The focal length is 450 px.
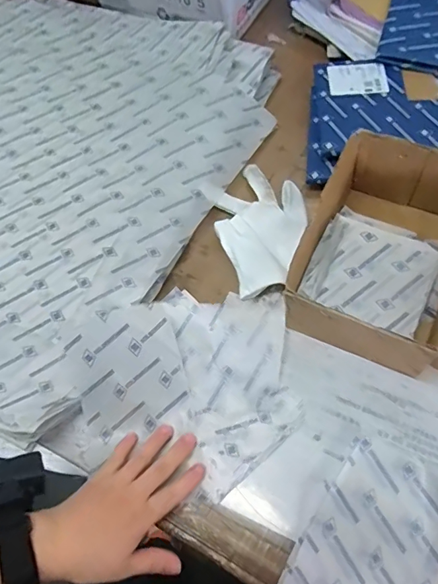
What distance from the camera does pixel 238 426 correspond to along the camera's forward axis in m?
0.451

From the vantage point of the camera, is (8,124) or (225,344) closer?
(225,344)

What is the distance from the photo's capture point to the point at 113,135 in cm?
61.9

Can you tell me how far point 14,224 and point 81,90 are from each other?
228 millimetres

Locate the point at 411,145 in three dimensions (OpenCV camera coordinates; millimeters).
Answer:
(200, -150, 470)

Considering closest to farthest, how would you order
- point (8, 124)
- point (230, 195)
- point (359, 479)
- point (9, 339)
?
1. point (359, 479)
2. point (9, 339)
3. point (230, 195)
4. point (8, 124)

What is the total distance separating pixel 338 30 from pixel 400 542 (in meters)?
0.666

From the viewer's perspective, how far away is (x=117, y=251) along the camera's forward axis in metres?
0.533

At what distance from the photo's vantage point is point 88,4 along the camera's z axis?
758 mm

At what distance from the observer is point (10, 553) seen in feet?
1.079

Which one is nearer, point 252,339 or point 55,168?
point 252,339

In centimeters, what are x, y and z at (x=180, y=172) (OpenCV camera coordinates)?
(-4.7, -14.5, 57.2)

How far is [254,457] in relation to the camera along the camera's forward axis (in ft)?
1.431

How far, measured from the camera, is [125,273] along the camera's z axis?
52.2 cm

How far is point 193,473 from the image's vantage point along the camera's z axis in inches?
16.96

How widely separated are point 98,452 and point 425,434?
327mm

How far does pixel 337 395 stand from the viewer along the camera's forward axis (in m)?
0.455

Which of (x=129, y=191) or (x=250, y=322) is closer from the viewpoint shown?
(x=250, y=322)

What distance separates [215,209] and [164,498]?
13.02 inches

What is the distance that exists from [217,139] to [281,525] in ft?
1.483

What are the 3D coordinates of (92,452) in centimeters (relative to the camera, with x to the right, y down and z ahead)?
(-12.8, 16.4, 45.9)

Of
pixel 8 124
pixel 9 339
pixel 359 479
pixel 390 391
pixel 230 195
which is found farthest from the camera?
pixel 8 124

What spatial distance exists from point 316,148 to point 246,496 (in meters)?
0.417
